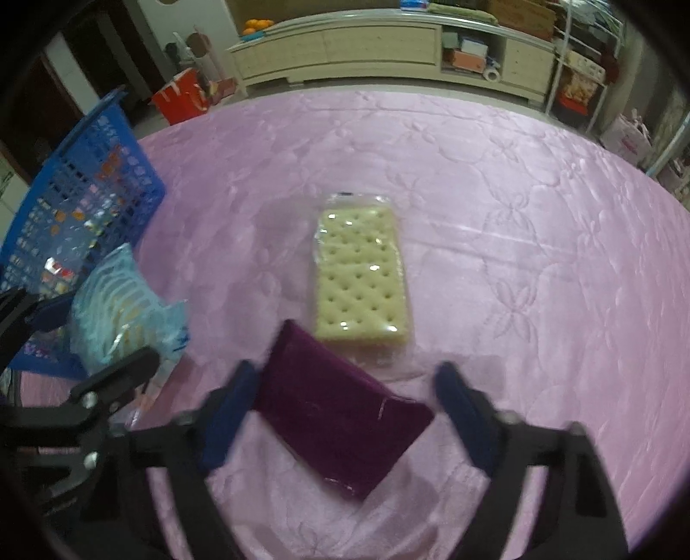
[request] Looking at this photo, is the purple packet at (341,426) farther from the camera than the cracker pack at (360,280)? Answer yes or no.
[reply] No.
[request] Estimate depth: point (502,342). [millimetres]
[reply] The depth is 113 mm.
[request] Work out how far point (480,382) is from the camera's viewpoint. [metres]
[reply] The depth is 0.107 m.
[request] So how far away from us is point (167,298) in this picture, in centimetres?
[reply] It's about 15.3 cm away.
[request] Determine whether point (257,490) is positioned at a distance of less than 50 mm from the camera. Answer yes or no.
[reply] No.
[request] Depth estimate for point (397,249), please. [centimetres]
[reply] It's roughly 12.7 cm from the lens.
